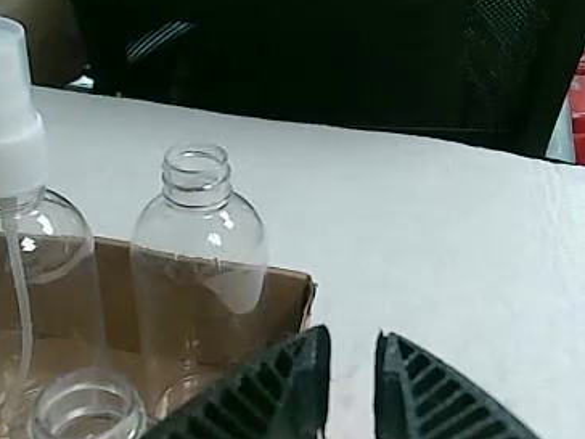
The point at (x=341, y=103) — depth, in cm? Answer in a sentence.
From the viewpoint of this photo, the point at (x=341, y=103) is 68.5 cm away.
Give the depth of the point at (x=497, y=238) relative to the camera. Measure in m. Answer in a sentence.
Measured from the camera, the point at (x=497, y=238) is 0.451 m away.
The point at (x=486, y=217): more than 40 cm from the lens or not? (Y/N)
Y.
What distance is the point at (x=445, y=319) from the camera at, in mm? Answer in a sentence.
Seen from the camera, the point at (x=445, y=319) lies at a depth of 383 mm.
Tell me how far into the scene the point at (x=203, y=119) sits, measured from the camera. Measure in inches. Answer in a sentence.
In this image, the depth of the point at (x=203, y=119) is roughly 22.3 in.
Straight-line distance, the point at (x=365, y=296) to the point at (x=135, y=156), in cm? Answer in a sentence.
A straight line from the point at (x=365, y=296) to the point at (x=135, y=156) would be 20.7 cm long.
